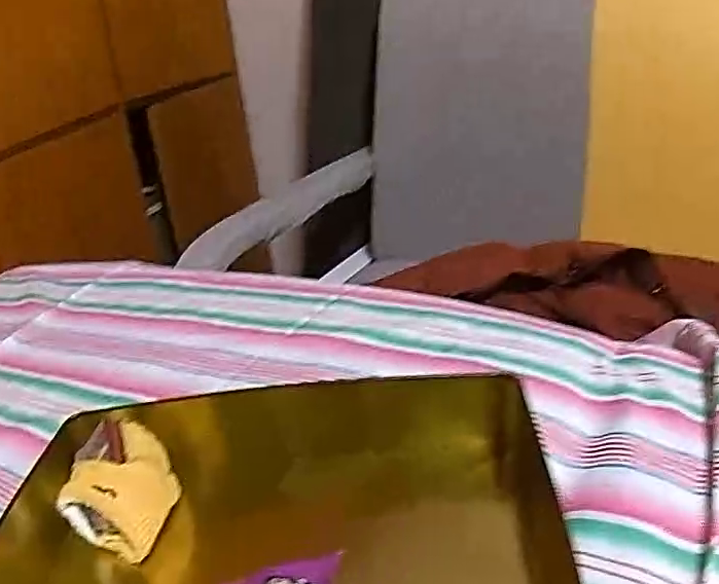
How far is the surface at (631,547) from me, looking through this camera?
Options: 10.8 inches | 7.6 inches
10.8 inches
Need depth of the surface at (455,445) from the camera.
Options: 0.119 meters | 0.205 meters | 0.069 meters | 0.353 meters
0.353 meters
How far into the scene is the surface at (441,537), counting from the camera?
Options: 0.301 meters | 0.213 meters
0.301 meters
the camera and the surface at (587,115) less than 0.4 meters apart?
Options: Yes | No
No
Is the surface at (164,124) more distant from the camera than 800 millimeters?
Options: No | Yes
Yes
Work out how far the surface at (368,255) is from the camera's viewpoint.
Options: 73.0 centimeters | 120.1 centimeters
120.1 centimeters
